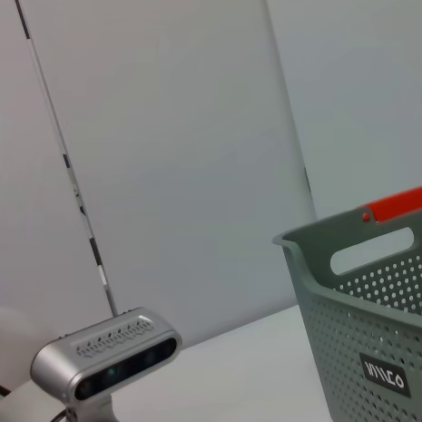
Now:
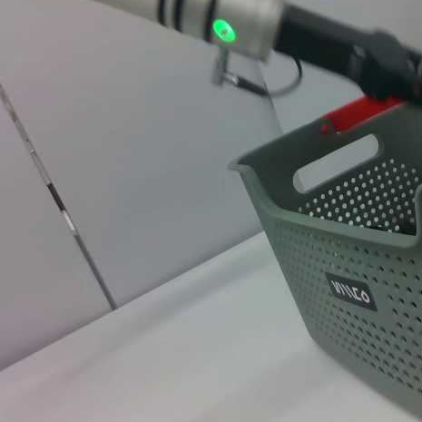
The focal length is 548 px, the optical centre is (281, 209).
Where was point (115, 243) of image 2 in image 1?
[142, 303]
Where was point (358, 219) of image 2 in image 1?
[387, 307]
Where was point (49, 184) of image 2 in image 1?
[91, 238]
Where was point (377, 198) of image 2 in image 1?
[409, 289]
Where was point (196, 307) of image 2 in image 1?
[214, 376]
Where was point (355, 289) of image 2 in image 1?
[389, 372]
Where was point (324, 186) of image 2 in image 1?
[359, 271]
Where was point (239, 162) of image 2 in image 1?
[283, 238]
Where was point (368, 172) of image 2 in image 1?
[402, 263]
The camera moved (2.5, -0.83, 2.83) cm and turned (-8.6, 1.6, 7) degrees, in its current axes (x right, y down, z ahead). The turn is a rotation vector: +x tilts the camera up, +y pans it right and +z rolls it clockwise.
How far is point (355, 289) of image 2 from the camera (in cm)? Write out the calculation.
Same point in image 1: (389, 372)
Lens distortion: small
With the camera's turn undone = (389, 372) rotated by (8.6, -1.6, -7) degrees = (384, 272)
Shift in x = 384 - 355 = 29 px
Pixels from centre = 384 - 281 = 103 px
Depth = (focal length × move right - pixels from centre × move ahead) / shift = (548 × 2.5 - 103 × 2.83) / 29 = (1370 - 291.49) / 29 = 1078.51 / 29 = 37.2 cm
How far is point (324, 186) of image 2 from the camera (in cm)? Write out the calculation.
Same point in image 1: (359, 271)
Lens distortion: small
With the camera's turn undone = (359, 271) rotated by (8.6, -1.6, -7) degrees = (345, 180)
Shift in x = 345 - 324 = 21 px
Pixels from centre = 345 - 281 = 64 px
Depth = (focal length × move right - pixels from centre × move ahead) / shift = (548 × 2.5 - 64 × 2.83) / 21 = (1370 - 181.12) / 21 = 1188.88 / 21 = 56.6 cm
